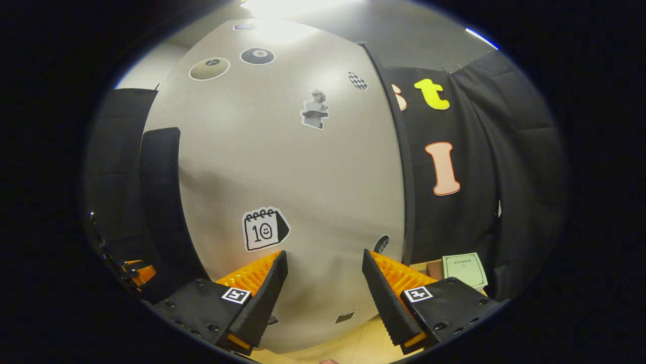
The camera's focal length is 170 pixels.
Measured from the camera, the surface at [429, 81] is 600 millimeters away.
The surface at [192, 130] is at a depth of 94 millimeters.
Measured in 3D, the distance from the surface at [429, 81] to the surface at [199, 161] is 1107 millimeters.
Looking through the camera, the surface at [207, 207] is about 104 millimeters away.
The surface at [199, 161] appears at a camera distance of 100 millimeters.
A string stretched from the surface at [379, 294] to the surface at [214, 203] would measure 146 millimeters.
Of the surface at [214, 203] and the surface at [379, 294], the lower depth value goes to the surface at [379, 294].
